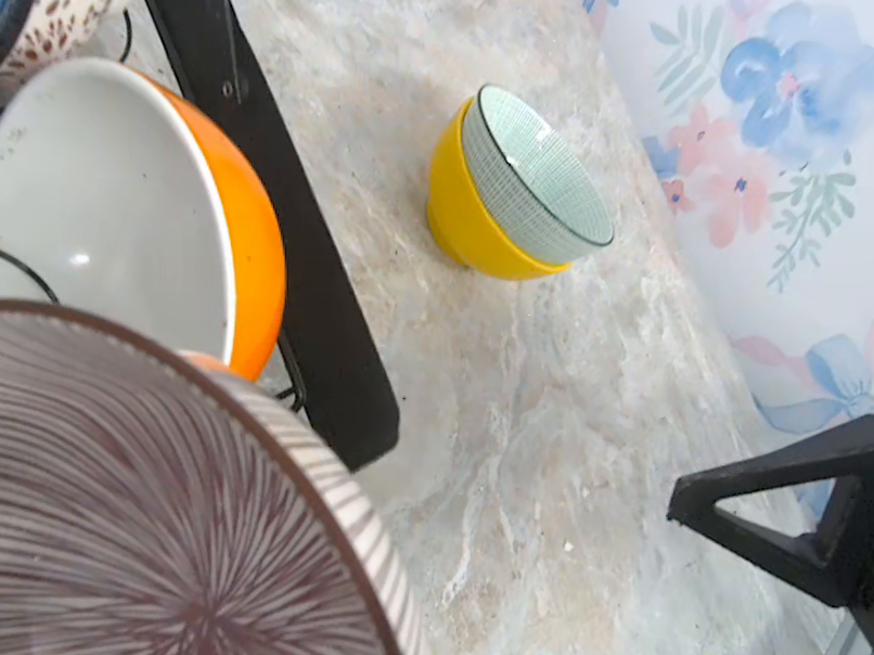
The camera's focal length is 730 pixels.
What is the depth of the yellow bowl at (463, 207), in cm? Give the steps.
Real size: about 8.3 cm
Edge pixels: (438, 143), (517, 279)
Apparent size = sqrt((517 - 438)^2 + (279 - 143)^2) = 157 px
Distance = focal length * real size / apparent size = 730 * 8.3 / 157 = 38.6 cm
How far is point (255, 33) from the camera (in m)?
0.393
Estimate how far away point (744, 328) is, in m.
0.730
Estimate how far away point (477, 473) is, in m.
0.382
